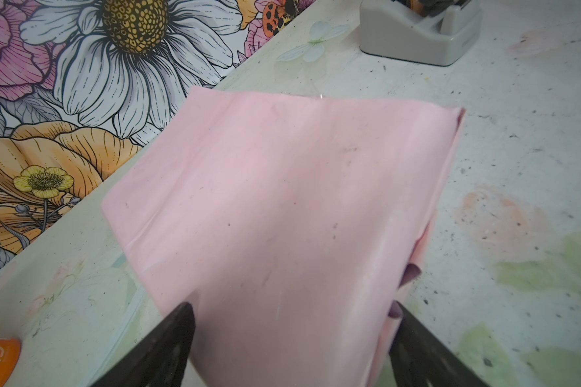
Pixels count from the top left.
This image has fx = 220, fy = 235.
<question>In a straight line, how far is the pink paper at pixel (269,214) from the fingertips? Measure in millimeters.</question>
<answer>44</answer>
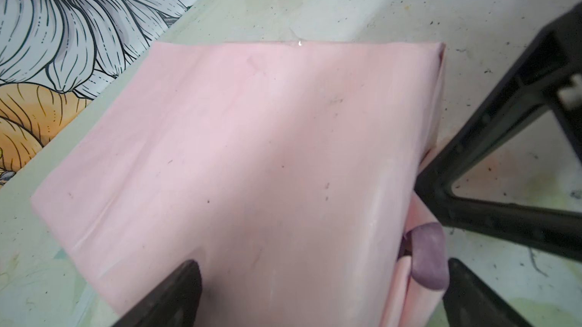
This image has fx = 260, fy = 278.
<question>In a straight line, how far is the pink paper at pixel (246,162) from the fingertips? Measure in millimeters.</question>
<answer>53</answer>
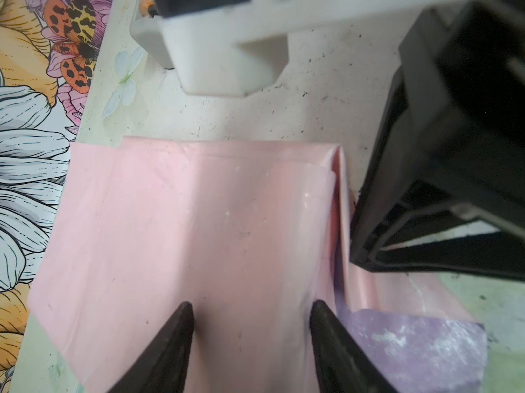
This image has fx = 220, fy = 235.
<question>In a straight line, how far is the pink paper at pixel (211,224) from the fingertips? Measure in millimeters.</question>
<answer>40</answer>
